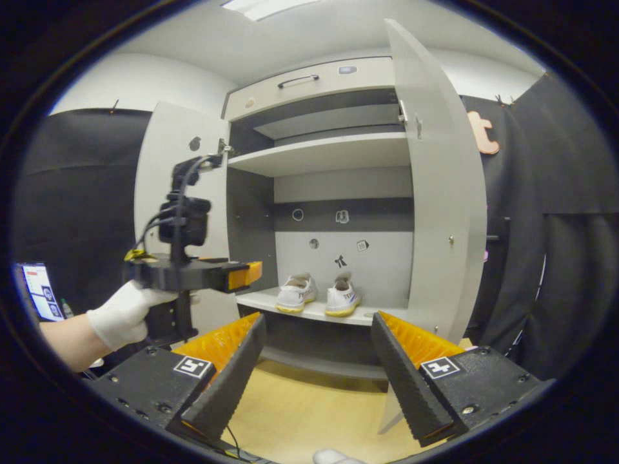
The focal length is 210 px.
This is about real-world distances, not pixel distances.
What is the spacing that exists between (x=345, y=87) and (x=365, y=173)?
0.34 metres

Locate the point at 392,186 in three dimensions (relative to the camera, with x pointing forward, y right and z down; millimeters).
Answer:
(614, 265, -167)

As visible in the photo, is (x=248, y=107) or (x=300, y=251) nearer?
(x=248, y=107)

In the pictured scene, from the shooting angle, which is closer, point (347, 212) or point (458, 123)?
point (458, 123)

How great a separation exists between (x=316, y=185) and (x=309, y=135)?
8.65 inches

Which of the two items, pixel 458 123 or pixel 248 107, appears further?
pixel 248 107

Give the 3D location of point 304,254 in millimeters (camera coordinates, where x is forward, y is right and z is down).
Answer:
(757, -20, 96)

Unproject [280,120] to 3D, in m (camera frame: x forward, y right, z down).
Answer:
(0.547, -0.091, -0.387)

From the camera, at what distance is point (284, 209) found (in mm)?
769

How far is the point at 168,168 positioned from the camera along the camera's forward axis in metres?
0.36

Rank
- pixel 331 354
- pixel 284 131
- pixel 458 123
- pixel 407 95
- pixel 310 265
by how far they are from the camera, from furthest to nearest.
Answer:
pixel 310 265 > pixel 284 131 > pixel 331 354 > pixel 407 95 > pixel 458 123

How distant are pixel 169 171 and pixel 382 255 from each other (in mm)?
663

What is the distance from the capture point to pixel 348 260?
69.5cm

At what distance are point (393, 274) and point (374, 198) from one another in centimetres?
29.3

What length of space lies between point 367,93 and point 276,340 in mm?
864

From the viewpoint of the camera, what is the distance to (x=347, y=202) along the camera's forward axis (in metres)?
0.68

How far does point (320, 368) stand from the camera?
0.46 metres

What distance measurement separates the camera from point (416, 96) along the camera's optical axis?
7.45 inches

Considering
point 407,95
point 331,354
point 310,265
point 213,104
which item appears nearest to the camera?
point 407,95

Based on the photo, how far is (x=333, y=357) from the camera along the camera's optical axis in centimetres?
50.9

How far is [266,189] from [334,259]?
1.221 ft

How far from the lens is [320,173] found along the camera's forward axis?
704mm

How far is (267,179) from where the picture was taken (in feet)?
2.38
